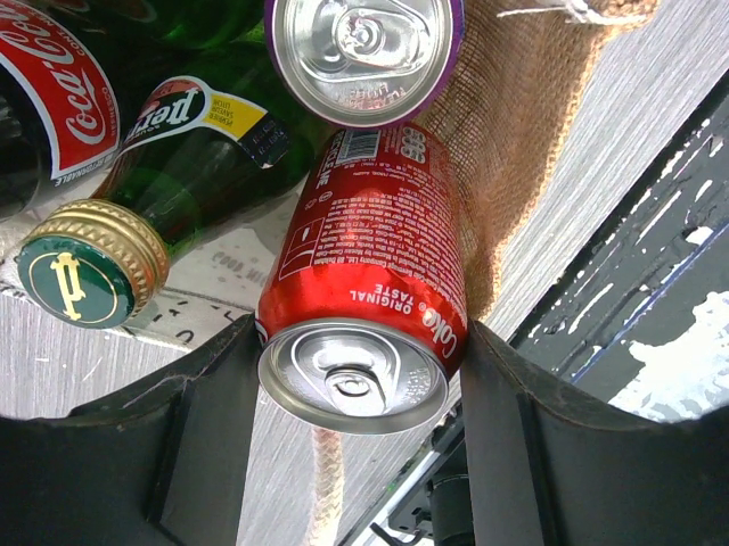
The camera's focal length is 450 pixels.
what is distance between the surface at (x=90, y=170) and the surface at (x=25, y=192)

about 1 inch

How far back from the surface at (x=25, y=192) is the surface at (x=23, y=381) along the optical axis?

about 10 inches

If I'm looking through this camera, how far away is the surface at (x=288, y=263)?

about 5 inches

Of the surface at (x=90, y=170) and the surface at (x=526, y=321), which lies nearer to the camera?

the surface at (x=90, y=170)

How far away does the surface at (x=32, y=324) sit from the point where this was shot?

about 14 inches

